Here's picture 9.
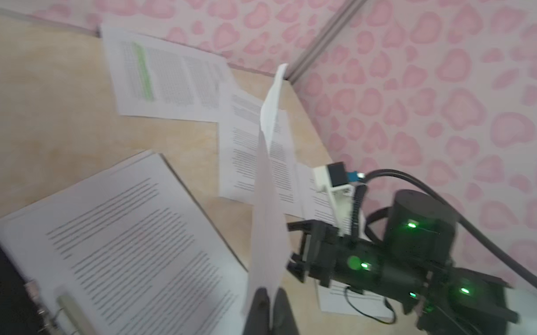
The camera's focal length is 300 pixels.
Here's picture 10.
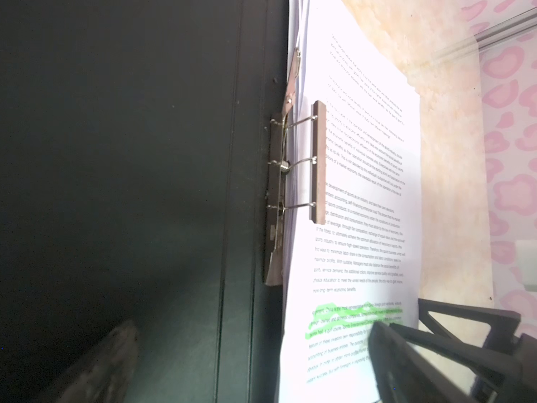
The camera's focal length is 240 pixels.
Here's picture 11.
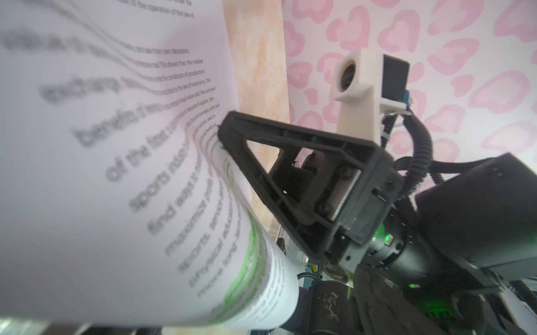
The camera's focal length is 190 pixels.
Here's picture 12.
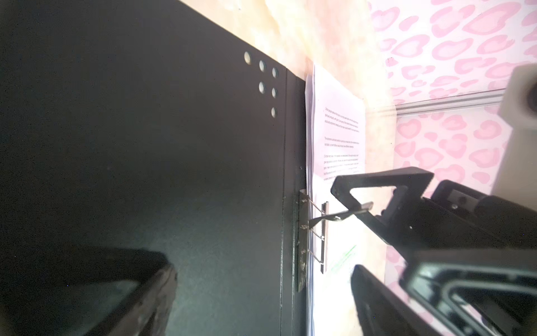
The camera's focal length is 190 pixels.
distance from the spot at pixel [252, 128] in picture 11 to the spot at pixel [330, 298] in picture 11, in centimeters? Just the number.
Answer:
29.3
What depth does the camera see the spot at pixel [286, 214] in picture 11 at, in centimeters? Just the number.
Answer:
10.0
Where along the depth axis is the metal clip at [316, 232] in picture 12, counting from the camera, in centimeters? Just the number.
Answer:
21.3
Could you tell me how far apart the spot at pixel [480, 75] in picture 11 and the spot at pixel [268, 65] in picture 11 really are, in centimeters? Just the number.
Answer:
38.3
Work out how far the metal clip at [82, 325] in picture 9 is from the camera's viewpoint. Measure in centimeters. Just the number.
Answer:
31.9
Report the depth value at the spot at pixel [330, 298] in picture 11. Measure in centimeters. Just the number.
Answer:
27.9
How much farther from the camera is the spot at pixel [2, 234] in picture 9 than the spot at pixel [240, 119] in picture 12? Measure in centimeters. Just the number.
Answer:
18.5
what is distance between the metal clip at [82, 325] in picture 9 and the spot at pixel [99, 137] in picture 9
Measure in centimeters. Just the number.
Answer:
23.0
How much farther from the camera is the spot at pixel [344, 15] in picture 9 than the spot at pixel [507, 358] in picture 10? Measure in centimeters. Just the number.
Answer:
60.5
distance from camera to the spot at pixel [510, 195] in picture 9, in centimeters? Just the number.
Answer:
61.2
